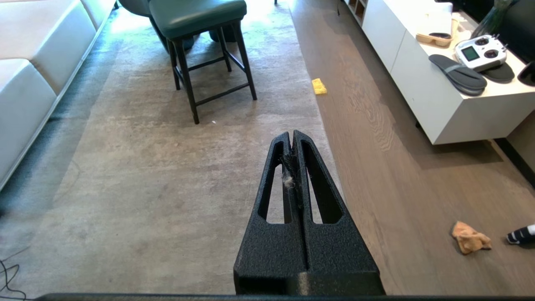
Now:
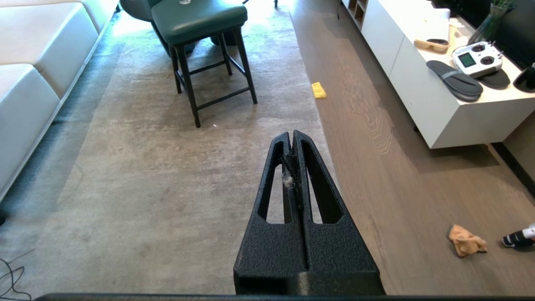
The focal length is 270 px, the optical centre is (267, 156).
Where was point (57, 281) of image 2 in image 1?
[53, 280]
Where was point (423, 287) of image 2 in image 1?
[426, 285]
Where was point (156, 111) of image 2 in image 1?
[154, 107]
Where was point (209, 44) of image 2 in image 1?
[208, 41]
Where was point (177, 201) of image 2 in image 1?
[176, 198]
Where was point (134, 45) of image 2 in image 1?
[132, 42]
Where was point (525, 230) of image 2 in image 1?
[530, 227]
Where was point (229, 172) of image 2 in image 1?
[228, 168]
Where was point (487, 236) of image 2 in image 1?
[491, 233]
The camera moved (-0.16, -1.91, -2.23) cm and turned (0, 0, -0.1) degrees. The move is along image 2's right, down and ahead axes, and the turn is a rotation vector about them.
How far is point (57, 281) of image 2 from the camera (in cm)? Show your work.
Match in image 1: (53, 280)
Lens distortion: small
Without the rotation = (53, 280) rotated by (0, 0, 0.1) degrees = (53, 280)
Disparity in x = 53 - 57 = -4 px, too small to triangulate
Depth ≈ 113.0 cm
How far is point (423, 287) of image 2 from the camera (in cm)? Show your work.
Match in image 1: (426, 285)
Lens distortion: small
Without the rotation = (426, 285) rotated by (0, 0, 0.1) degrees = (426, 285)
Disparity in x = 426 - 423 = 3 px, too small to triangulate
Depth ≈ 105.9 cm
